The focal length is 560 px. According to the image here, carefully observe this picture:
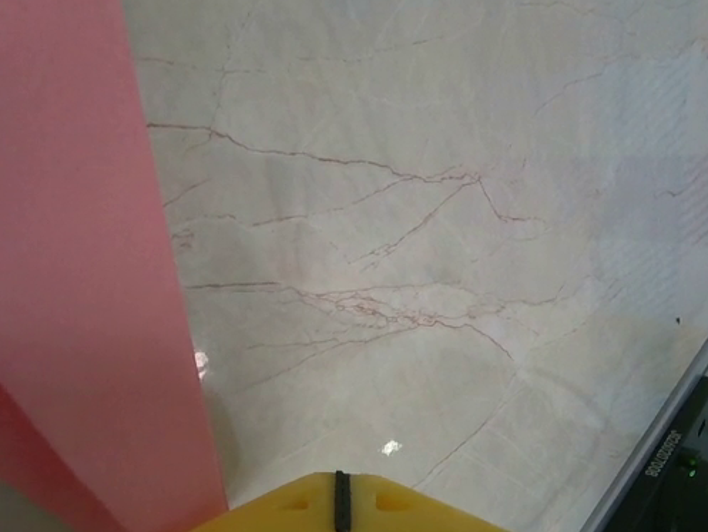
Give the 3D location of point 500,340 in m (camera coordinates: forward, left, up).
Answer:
(0.161, -0.042, -0.021)

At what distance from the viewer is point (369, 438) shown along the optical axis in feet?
0.403

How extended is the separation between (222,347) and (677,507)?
0.938ft

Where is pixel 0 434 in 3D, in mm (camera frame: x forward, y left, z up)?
(65, 43, -20)

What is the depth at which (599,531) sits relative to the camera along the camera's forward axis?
9.75 inches

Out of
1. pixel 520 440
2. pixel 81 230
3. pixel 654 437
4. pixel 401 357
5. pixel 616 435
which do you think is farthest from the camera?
pixel 654 437

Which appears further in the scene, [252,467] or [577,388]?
[577,388]

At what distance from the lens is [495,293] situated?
6.12 inches

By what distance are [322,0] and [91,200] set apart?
0.056m

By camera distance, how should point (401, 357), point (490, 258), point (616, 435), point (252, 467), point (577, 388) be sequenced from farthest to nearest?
point (616, 435), point (577, 388), point (490, 258), point (401, 357), point (252, 467)

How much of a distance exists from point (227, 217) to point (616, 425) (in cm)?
22.6

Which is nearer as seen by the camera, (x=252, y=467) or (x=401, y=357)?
(x=252, y=467)

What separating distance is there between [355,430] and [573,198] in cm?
11.4

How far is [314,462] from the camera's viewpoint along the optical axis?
11.0 cm

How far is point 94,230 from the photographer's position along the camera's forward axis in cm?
7.0

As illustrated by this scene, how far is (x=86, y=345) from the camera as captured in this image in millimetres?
70

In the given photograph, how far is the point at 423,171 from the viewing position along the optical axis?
0.414ft

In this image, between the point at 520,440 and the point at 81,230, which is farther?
the point at 520,440

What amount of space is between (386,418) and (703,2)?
0.258 m

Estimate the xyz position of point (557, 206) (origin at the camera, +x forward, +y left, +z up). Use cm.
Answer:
(17.8, -6.4, 1.9)

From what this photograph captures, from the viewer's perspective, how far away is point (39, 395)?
0.218ft

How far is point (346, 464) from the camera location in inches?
4.64
